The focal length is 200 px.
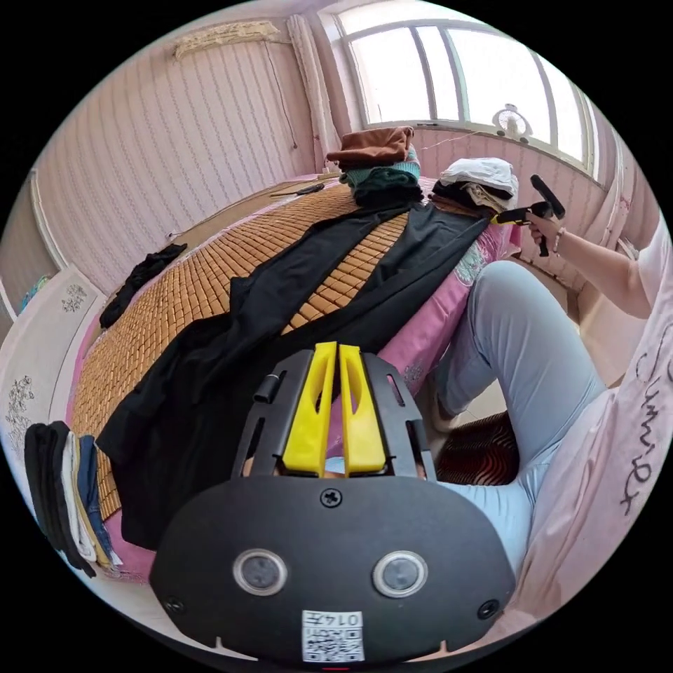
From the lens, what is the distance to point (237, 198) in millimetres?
1852

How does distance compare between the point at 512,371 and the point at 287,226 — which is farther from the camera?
the point at 287,226

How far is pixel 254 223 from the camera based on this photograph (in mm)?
924

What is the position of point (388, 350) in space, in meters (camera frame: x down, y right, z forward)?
(0.013, 0.085, 0.331)

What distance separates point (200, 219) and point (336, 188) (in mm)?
1786

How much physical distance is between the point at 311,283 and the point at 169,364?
379mm

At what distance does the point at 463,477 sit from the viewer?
1.460ft

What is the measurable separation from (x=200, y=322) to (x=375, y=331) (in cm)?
40.6

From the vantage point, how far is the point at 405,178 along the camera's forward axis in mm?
604

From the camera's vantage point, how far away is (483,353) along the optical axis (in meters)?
0.461

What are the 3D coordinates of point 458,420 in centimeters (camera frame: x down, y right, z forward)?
(34.3, 53.7, 74.5)

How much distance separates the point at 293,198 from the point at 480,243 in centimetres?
123.6

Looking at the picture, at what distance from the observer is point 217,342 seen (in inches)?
14.69

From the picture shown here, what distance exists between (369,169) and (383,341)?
2.564 feet

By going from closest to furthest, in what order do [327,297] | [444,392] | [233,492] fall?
[233,492], [327,297], [444,392]

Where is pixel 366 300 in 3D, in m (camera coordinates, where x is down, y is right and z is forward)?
(-0.082, 0.054, 0.372)

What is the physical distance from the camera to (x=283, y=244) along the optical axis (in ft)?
2.118

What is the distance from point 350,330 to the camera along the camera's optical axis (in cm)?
34.1

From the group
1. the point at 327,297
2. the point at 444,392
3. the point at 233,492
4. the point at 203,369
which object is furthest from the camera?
the point at 444,392

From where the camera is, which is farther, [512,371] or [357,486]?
[512,371]

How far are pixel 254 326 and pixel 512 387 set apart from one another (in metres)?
0.605

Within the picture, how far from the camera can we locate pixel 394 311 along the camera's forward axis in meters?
0.346

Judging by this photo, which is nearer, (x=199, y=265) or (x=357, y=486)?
(x=357, y=486)
